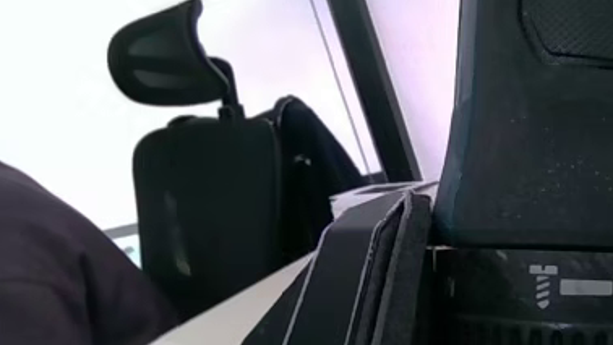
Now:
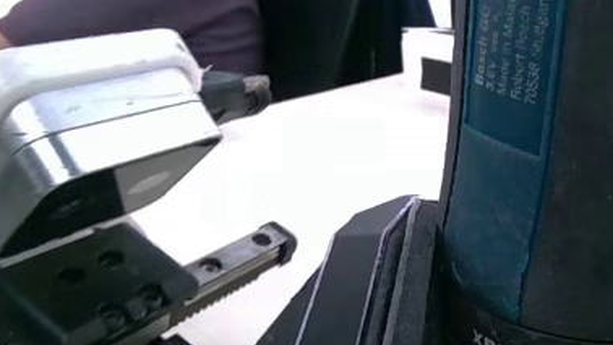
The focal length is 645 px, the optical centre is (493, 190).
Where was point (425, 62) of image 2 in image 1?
hidden
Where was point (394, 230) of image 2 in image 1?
on the gripper
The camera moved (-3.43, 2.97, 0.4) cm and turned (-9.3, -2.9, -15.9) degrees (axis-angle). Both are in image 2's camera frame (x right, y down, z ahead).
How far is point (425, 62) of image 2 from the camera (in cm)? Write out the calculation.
In image 1: hidden, so can't triangulate
Estimated depth ≈ 72.3 cm
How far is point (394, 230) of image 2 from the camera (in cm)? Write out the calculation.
In image 1: it moves with the camera, so can't triangulate
Estimated depth ≈ 7.9 cm
